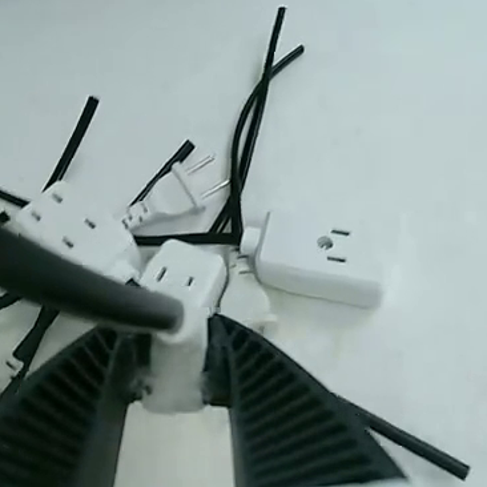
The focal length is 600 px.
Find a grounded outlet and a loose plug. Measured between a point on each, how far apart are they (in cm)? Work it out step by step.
Grounded outlet: at (321, 258), depth ~ 23.7 cm
Loose plug: at (169, 193), depth ~ 27.3 cm
Gap in the image plane ~ 6.7 cm
Depth gap = 27.3 - 23.7 = 3.6 cm
Straight-line distance = sqrt(gap in the image plane**2 + depth gap**2) = sqrt(6.7**2 + 3.6**2) = 7.6 cm
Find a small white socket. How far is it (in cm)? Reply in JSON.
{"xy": [182, 276], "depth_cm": 23.9}
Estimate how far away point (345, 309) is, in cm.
23.5
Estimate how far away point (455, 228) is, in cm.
24.2
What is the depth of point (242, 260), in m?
0.252
